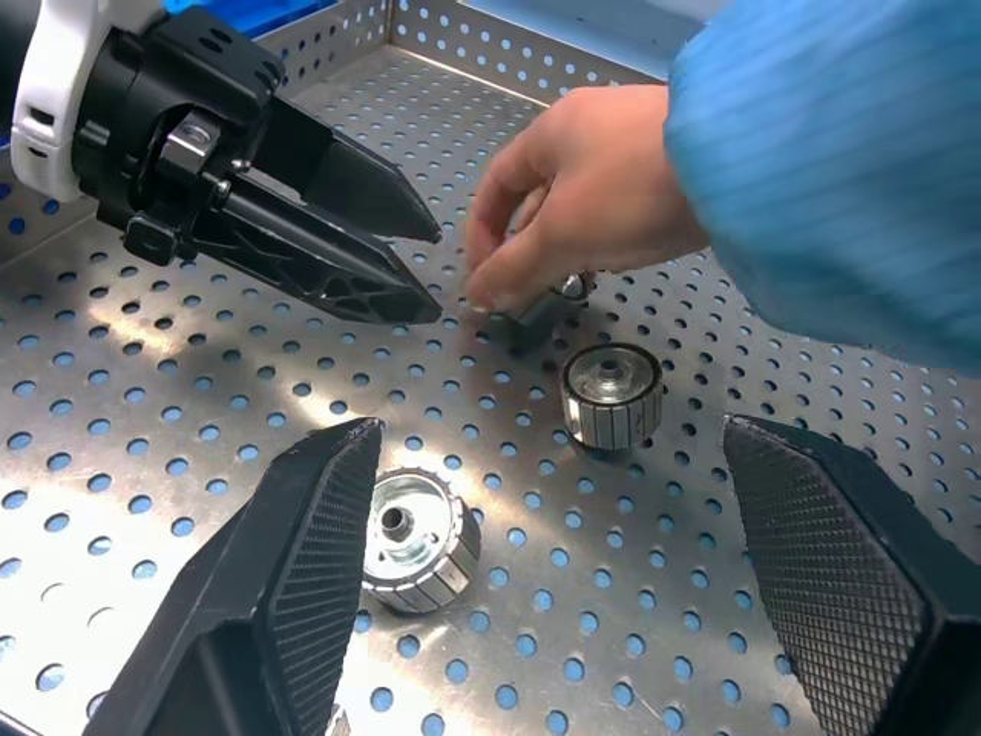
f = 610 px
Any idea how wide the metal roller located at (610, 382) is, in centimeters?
3.7 centimetres

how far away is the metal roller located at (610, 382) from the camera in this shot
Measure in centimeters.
22.5 centimetres

